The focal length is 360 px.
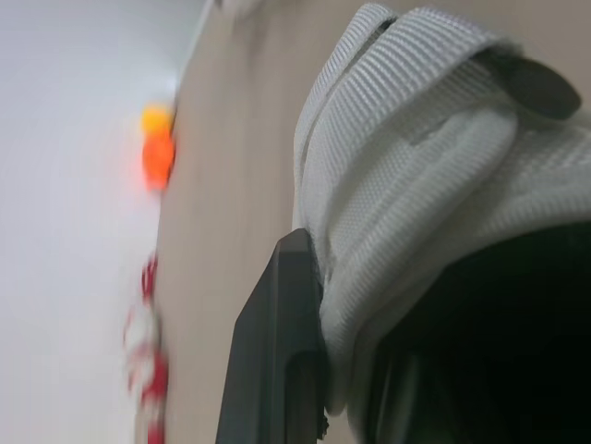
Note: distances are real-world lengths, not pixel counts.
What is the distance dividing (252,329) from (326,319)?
0.01 metres

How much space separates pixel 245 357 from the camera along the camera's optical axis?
0.06 metres

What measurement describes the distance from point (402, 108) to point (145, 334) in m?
0.59

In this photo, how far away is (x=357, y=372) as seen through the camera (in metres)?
0.06

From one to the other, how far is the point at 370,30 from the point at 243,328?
0.06 metres

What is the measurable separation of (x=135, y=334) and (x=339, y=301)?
61.7 centimetres

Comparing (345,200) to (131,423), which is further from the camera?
(131,423)

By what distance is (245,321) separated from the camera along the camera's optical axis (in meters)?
0.07

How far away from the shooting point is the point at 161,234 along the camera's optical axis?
72.9 centimetres

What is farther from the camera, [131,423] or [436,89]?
[131,423]

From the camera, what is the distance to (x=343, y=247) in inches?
2.51

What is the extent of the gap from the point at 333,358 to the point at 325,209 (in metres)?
0.03

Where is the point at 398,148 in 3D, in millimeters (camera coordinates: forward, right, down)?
(59, 17, -12)

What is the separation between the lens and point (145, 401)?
0.50 m

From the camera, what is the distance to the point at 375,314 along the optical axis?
61 millimetres

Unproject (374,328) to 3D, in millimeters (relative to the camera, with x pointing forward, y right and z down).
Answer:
(62, 13, 18)

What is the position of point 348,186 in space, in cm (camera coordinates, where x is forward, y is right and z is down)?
(6.4, 0.9, -0.6)

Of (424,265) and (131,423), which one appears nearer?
(424,265)

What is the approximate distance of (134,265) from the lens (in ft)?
2.29

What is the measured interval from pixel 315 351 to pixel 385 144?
0.04 metres

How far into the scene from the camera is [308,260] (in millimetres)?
66
